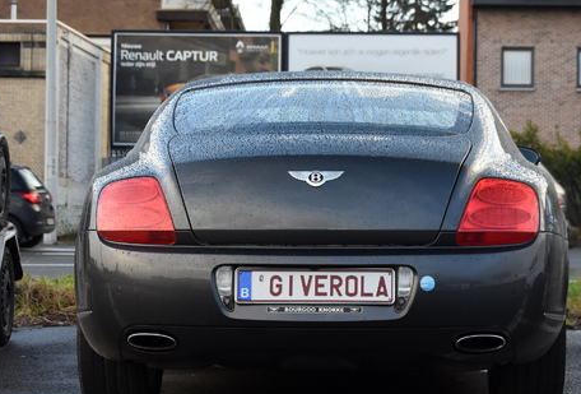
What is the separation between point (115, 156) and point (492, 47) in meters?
12.1

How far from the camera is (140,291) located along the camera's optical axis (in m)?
3.78

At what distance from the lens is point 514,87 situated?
106ft

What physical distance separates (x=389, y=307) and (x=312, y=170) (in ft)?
1.86

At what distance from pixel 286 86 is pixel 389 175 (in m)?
1.20

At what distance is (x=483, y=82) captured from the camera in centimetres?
3230

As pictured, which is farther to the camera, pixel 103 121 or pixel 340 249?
pixel 103 121

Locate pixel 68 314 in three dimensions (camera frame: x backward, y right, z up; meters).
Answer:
(-7.65, -1.59, -0.84)

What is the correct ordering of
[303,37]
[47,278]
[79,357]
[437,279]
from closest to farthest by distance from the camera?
1. [437,279]
2. [79,357]
3. [47,278]
4. [303,37]

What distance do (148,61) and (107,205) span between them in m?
25.4

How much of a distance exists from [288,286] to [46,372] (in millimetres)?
2202

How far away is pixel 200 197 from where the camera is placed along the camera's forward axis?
3827mm

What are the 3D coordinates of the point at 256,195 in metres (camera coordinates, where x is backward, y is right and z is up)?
(-3.79, -0.12, 0.00)

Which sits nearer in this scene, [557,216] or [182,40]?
[557,216]

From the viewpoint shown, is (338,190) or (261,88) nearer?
(338,190)

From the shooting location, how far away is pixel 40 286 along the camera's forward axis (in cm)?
822

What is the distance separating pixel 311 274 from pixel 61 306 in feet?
14.8

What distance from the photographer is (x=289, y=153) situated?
3874mm

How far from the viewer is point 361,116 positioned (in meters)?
4.35

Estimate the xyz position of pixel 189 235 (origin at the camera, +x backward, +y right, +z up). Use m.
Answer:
(-3.79, -0.36, -0.14)

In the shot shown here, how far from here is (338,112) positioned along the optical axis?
14.4 ft

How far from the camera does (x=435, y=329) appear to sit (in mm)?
3701

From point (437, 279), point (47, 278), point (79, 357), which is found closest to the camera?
point (437, 279)
